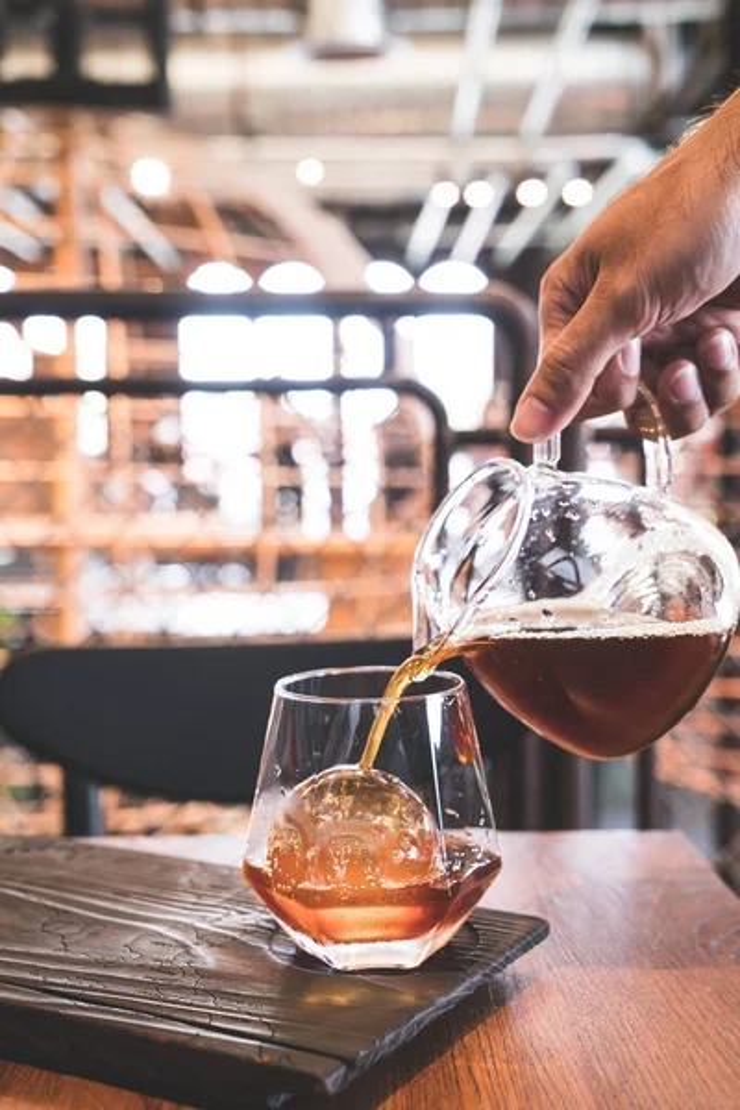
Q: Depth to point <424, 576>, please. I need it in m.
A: 0.729 metres
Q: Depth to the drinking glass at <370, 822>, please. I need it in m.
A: 0.632 metres
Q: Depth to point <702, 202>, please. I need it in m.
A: 0.748 metres
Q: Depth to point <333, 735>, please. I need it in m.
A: 0.650 metres
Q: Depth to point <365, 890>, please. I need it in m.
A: 0.631 metres
